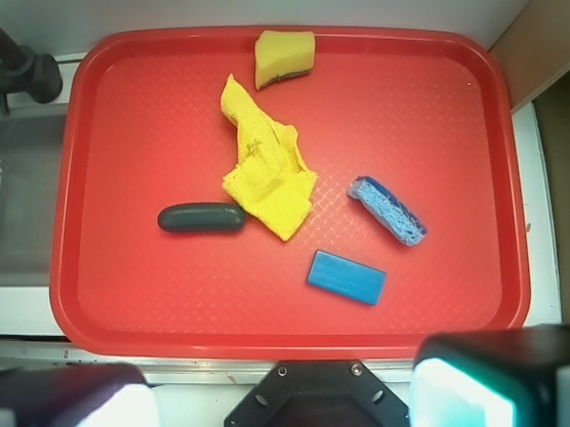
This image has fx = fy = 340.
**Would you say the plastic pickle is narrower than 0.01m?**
No

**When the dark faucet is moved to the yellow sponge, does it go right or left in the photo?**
Right

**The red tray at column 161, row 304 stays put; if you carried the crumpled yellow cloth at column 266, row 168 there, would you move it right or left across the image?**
Left

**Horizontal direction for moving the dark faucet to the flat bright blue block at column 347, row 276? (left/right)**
Right

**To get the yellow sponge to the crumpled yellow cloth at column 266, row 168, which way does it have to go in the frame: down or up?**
Down

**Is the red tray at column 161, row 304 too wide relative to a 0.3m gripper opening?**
Yes

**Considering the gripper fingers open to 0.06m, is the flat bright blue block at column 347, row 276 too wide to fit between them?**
No

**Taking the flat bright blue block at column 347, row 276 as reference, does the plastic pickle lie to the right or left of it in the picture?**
Left

